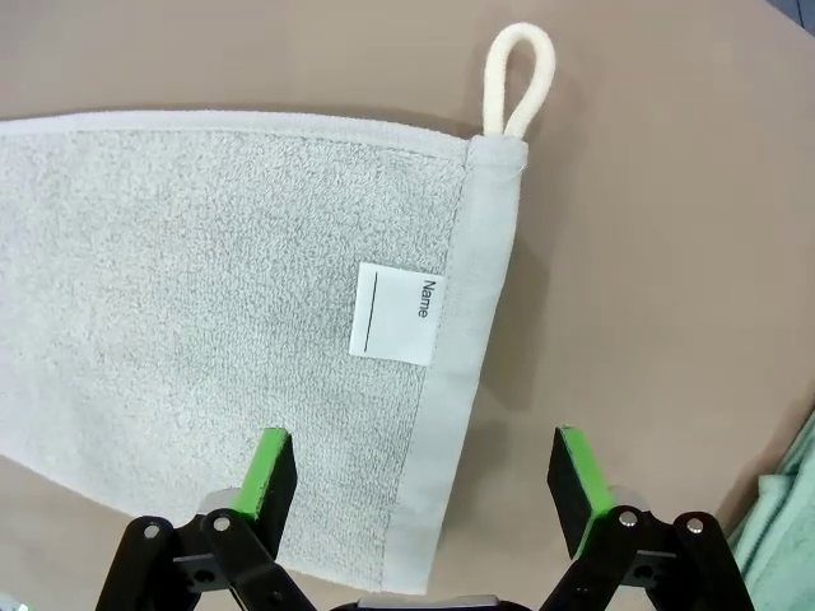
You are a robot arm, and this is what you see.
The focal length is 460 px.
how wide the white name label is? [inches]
1.1

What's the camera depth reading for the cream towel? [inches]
6.0

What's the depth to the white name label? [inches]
6.0

